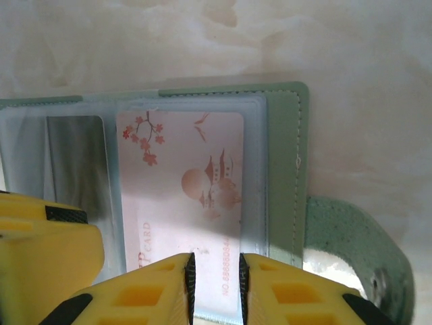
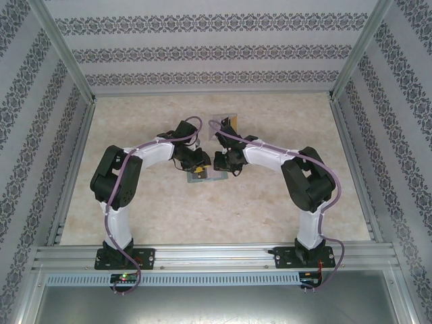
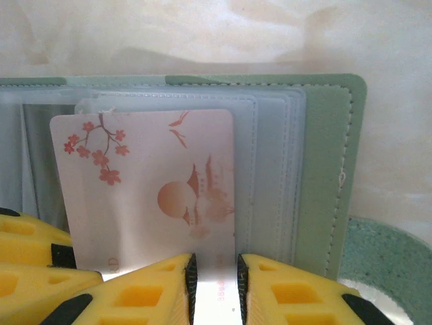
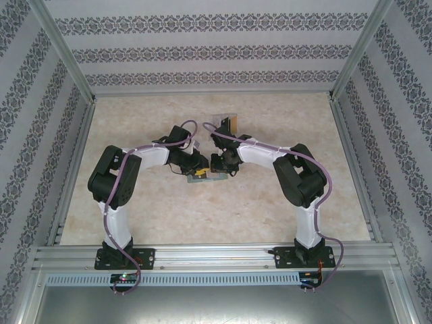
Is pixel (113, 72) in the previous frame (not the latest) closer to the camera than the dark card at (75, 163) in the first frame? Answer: Yes
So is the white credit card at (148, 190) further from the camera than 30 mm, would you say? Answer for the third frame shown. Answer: Yes
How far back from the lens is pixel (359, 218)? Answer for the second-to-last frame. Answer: Around 82 mm
